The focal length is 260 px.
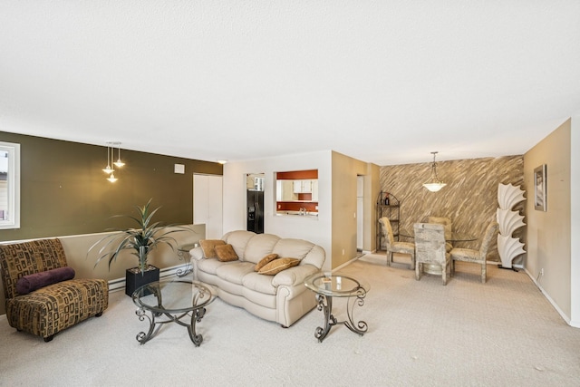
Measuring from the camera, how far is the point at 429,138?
394 centimetres

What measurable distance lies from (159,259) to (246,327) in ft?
9.35

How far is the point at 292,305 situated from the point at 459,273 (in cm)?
396

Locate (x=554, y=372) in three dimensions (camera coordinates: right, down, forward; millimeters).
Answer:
(2272, 1543, 2229)

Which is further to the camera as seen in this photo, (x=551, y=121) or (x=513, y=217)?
(x=513, y=217)

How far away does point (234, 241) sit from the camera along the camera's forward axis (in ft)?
14.7

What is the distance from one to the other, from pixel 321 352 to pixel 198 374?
1.13m

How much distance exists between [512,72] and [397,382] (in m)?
2.55

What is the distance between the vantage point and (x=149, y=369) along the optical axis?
7.55 ft

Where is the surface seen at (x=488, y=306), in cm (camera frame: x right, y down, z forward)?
(272, 156, 356)

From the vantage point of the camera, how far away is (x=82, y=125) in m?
3.29

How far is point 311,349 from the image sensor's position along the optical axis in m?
2.59

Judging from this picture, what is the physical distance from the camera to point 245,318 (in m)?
3.24

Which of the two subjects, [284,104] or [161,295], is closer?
[284,104]

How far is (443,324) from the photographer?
122 inches

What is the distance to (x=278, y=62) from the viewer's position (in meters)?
1.74

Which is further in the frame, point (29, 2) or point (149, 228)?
point (149, 228)

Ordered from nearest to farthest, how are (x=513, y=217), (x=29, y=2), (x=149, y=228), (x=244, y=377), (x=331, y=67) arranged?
(x=29, y=2)
(x=331, y=67)
(x=244, y=377)
(x=149, y=228)
(x=513, y=217)

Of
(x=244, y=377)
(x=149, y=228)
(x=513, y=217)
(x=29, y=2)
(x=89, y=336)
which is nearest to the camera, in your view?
(x=29, y=2)

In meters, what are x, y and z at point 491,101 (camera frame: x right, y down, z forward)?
(1.89, -0.87, 2.43)

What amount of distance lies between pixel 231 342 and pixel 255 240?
172 centimetres

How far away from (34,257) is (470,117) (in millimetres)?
5489

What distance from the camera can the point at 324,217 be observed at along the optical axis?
510 centimetres
